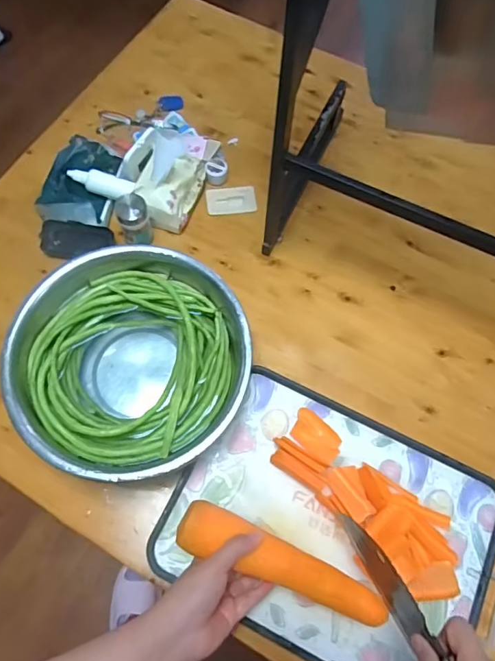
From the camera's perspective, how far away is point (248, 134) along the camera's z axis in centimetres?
82.5

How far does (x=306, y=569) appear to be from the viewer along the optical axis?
0.517 meters

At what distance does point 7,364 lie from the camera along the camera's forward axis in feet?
1.833

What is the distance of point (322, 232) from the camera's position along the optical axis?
2.488ft

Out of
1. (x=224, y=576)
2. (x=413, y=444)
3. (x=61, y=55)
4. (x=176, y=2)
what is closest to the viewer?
(x=224, y=576)

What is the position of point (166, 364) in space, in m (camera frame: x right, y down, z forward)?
(-0.110, 0.046, 0.645)

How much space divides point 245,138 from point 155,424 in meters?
0.525

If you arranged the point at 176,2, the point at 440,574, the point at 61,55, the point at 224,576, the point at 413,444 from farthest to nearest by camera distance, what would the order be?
the point at 61,55, the point at 176,2, the point at 413,444, the point at 440,574, the point at 224,576

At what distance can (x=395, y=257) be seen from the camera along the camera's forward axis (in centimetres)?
74.6

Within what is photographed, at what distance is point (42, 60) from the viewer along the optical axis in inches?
76.80

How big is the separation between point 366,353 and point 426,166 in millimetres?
366

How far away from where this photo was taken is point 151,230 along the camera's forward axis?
0.722 metres

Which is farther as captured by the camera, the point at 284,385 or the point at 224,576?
the point at 284,385

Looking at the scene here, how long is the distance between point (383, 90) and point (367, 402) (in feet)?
1.324

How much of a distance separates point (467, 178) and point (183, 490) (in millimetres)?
693

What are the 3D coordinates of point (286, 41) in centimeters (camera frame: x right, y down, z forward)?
(3.5, -25.5, 42.1)

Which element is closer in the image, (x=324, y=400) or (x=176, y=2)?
(x=324, y=400)

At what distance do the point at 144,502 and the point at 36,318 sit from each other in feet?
0.910

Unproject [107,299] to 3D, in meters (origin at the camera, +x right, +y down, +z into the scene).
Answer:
(-0.186, -0.041, 0.625)

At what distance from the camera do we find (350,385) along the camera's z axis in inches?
26.81

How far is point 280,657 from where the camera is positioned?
0.558 metres

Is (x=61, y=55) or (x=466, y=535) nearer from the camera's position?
(x=466, y=535)

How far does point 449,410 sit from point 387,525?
19.2 centimetres
